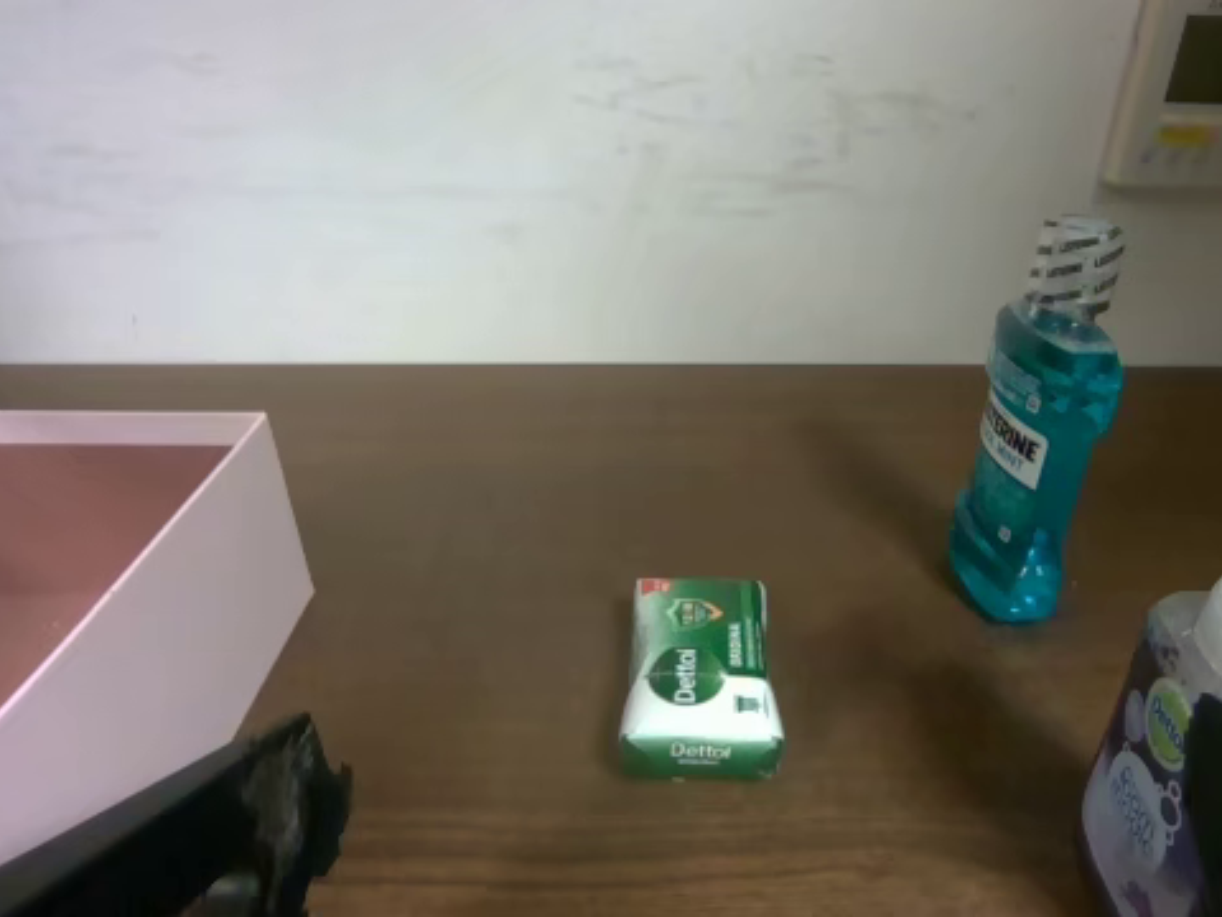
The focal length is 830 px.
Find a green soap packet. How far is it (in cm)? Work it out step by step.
Location: (698, 729)
Edge pixels: (632, 678), (767, 678)
Apparent span = 767 - 632 = 135 px
Actual span ≈ 4.9 cm
Depth = focal length · actual span / apparent span = 830 · 4.9 / 135 = 30.1 cm
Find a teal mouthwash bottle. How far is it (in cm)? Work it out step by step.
Location: (1055, 365)
Edge pixels: (1002, 619), (1087, 218)
Apparent span = √((1087 - 1002)² + (619 - 218)²) = 410 px
Actual span ≈ 17.6 cm
Depth = focal length · actual span / apparent span = 830 · 17.6 / 410 = 35.6 cm
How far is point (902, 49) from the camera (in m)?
0.539
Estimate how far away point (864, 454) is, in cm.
52.0
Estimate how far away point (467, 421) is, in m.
0.536
